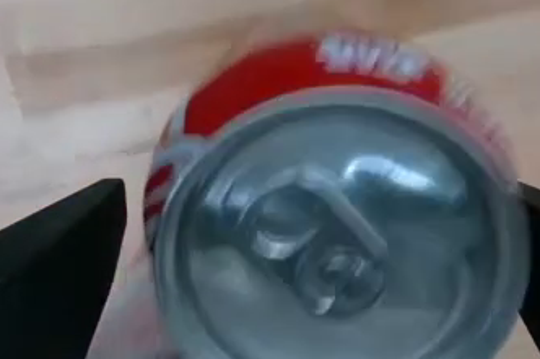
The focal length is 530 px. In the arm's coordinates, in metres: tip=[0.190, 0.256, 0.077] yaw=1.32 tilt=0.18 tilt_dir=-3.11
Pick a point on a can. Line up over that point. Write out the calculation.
Can: pixel (381, 171)
Where the gripper would land: (309, 203)
Offset right in the image ≈ 0.009 m
Offset up in the image ≈ 0.016 m
Image right, in the arm's axes = (cos(yaw), sin(yaw)) = (cos(1.32), sin(1.32)) = (0.248, 0.969)
Image up, in the arm's axes = (-sin(yaw), cos(yaw)) = (-0.969, 0.248)
Move = offset right · image right + offset up · image up = 0.009 · (0.248, 0.969) + 0.016 · (-0.969, 0.248) = (-0.013, 0.013) m
New position = tip + move = (0.190, 0.256) + (-0.013, 0.013) = (0.177, 0.269) m
Distance to move = √((-0.013)² + 0.013²) = 0.018 m
Lined up already (within 0.02 m)? 0.018 < 0.02, so yes
